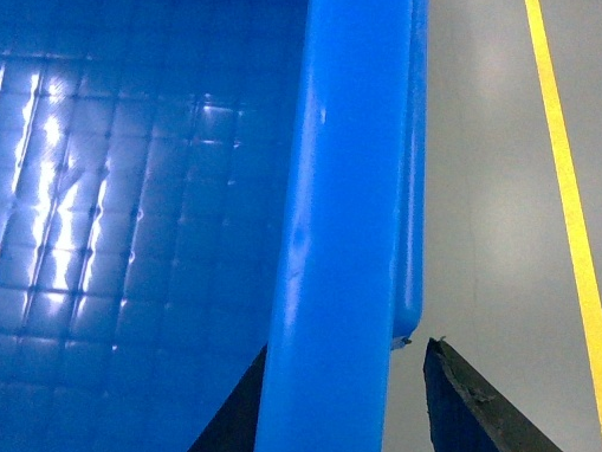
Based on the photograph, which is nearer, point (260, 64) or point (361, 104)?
point (361, 104)

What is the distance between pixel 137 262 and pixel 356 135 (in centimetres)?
18.4

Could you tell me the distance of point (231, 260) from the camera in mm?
229

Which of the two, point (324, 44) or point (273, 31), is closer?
point (324, 44)

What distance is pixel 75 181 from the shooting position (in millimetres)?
243

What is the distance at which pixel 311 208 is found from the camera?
70 millimetres

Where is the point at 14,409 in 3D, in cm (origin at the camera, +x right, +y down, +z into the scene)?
(-13.0, 8.4, 21.9)

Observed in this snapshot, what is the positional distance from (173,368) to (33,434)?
6.8cm

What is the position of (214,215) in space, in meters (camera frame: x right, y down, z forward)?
(-0.042, -0.005, 0.234)

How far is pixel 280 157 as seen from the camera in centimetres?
23.8

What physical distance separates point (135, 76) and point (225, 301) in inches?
5.16

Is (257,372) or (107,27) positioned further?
(107,27)

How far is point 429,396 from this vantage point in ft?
0.300

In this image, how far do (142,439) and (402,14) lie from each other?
0.205 meters

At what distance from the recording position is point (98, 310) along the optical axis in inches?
8.91

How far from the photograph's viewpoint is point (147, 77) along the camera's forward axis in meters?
0.258

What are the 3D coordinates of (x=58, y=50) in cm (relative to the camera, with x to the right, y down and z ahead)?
(-13.1, -9.5, 26.5)

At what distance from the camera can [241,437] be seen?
6.6 cm

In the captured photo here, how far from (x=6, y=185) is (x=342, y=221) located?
0.777 feet

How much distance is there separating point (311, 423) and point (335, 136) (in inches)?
1.61

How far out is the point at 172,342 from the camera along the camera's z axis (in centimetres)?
22.1
